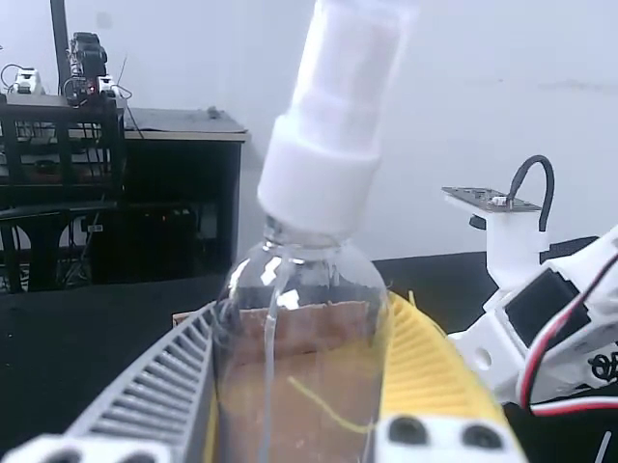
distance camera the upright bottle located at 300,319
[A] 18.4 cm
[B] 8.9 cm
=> B
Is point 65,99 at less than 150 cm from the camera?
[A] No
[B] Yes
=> B
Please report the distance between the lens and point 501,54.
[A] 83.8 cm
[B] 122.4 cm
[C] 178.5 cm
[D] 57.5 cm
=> A
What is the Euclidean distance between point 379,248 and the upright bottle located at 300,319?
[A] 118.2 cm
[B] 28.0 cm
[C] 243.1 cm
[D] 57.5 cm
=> A
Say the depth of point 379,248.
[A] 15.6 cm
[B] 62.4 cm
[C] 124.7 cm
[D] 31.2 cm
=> C
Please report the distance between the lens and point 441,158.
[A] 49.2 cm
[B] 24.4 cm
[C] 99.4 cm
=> C
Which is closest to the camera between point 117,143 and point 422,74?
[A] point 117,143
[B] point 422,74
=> B
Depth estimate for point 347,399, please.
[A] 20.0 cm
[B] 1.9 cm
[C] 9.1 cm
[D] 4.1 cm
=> C
